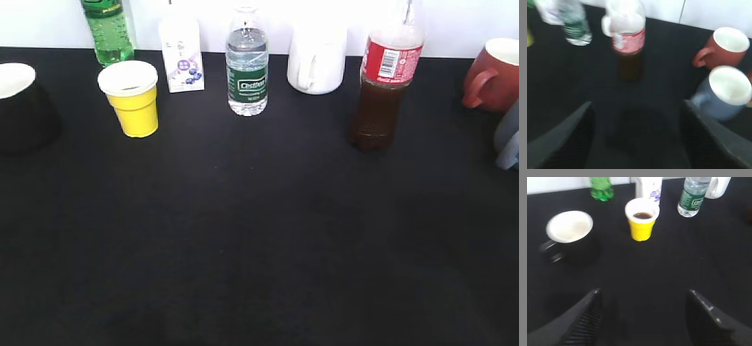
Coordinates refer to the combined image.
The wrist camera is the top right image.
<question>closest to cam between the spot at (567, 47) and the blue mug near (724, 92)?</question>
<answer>the blue mug near (724, 92)</answer>
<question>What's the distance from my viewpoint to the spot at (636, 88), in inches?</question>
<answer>roughly 14.5 in</answer>
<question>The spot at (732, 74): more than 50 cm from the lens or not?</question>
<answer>no</answer>
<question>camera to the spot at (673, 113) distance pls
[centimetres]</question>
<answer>roughly 33.8 cm</answer>
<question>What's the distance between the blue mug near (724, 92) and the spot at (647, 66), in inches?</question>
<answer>roughly 6.9 in</answer>
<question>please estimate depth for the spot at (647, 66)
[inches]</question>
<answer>roughly 15.8 in</answer>
